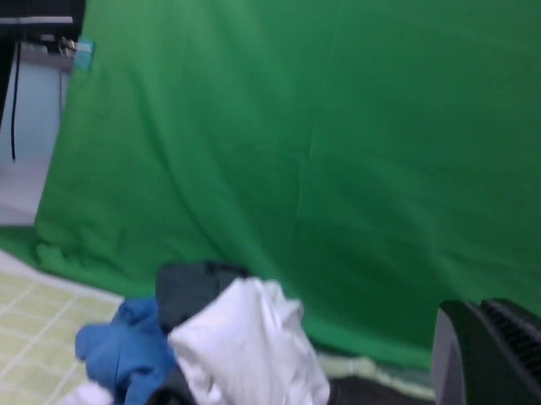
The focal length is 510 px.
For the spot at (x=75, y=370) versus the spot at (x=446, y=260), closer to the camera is the spot at (x=75, y=370).
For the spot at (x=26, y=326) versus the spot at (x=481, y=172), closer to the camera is the spot at (x=26, y=326).
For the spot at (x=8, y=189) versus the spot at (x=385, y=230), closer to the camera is the spot at (x=385, y=230).
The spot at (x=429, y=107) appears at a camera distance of 67.7 cm.
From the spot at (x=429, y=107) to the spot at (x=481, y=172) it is 11.4 cm.
